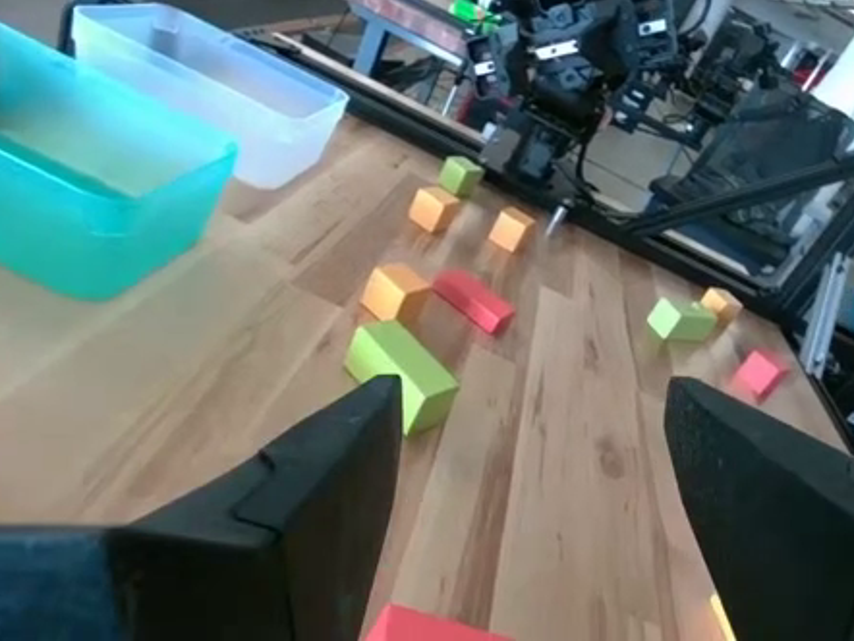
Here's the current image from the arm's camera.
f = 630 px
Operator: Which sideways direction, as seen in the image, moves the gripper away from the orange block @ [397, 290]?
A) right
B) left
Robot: A
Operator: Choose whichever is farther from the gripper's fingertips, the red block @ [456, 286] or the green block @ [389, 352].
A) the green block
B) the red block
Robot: B
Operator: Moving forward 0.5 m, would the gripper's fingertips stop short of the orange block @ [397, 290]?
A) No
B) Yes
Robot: A
